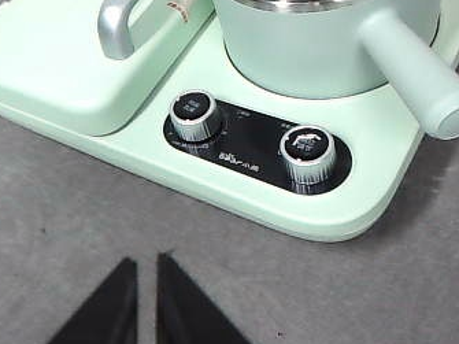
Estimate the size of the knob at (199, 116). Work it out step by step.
True size ≈ 3.5 cm
Edge pixels: (170, 116), (221, 116)
Apparent size = 221 - 170 = 51 px
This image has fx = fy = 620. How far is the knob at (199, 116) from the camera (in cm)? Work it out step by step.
Distance from the camera = focal length × true size / apparent size = 620 × 3.5 / 51 = 42.5 cm
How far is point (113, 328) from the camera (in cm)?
9.1
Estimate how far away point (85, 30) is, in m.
0.486
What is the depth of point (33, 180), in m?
0.523
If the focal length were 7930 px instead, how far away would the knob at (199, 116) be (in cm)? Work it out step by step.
Distance from the camera = focal length × true size / apparent size = 7930 × 3.5 / 51 = 544.2 cm
